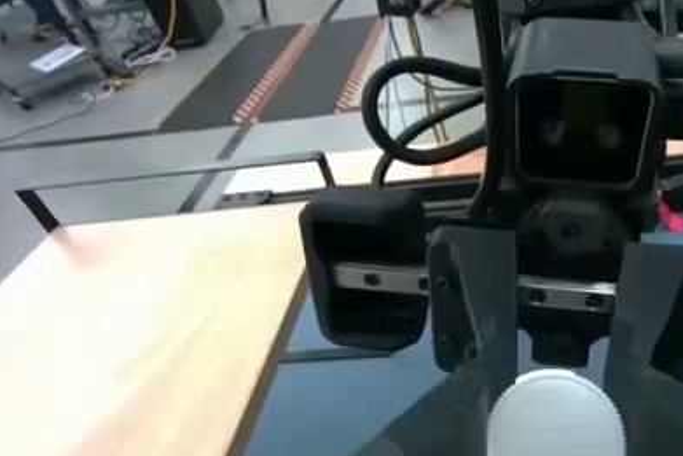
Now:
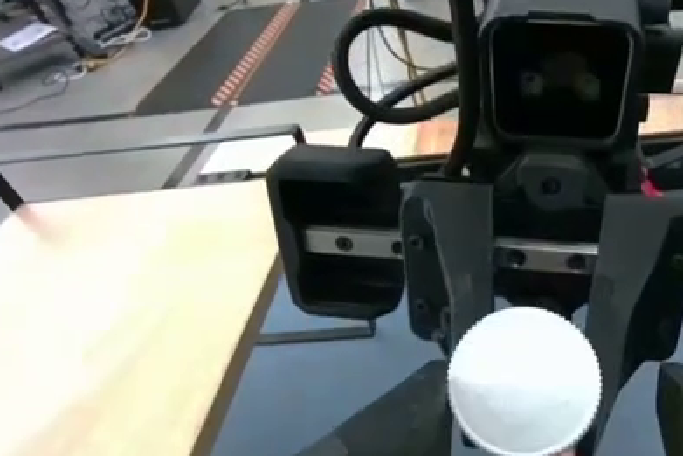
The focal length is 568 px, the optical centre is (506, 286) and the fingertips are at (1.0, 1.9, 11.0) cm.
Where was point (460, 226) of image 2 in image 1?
[485, 270]
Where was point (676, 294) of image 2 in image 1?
out of view
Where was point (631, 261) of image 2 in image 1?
[648, 308]
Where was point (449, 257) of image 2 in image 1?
[475, 302]
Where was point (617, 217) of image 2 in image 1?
[635, 265]
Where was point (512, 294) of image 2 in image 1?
[532, 328]
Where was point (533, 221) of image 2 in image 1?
[553, 259]
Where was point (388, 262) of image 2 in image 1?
[414, 297]
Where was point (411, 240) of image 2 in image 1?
[438, 281]
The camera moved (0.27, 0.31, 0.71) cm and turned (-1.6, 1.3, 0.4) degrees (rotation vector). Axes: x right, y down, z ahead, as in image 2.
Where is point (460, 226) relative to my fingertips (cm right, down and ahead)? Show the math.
Same point in image 1: (485, 270)
Lens distortion: too large to triangulate
Estimated depth ≈ 16.0 cm
Right of the camera = (x - centre x) * depth / focal length = (460 - 506) * 16.0 / 568 = -1.3 cm
Down from the camera = (y - centre y) * depth / focal length = (226 - 286) * 16.0 / 568 = -1.7 cm
Offset = (right, down, depth) - fingertips = (-1.3, -1.7, 16.0) - (1.0, 1.9, 11.0) = (-2.3, -3.6, 5.0) cm
Between the fingers? no
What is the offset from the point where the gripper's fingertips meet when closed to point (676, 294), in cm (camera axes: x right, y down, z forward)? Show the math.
Same point in image 1: out of view, so can't triangulate
Estimated depth ≈ 17.0 cm
Right of the camera = (x - centre x) * depth / focal length = (676 - 506) * 17.0 / 568 = 5.1 cm
Down from the camera = (y - centre y) * depth / focal length = (294 - 286) * 17.0 / 568 = 0.2 cm
Offset = (right, down, depth) - fingertips = (5.1, 0.2, 17.0) - (1.0, 1.9, 11.0) = (4.1, -1.7, 6.0) cm
Between the fingers? no
